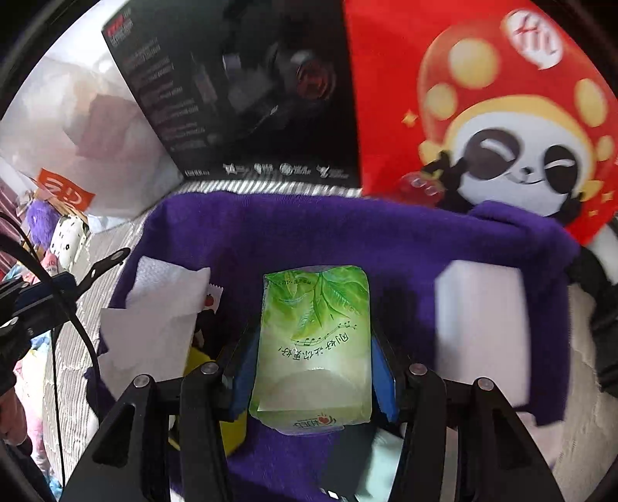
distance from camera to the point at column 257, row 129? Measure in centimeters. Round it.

It's 17 centimeters away.

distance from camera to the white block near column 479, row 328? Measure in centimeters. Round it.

It's 9 centimeters away.

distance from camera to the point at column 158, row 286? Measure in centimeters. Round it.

It's 15 centimeters away.

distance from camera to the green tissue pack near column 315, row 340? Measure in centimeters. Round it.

It's 10 centimeters away.

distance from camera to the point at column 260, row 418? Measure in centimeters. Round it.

It's 9 centimeters away.

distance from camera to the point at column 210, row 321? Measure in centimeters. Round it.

It's 13 centimeters away.

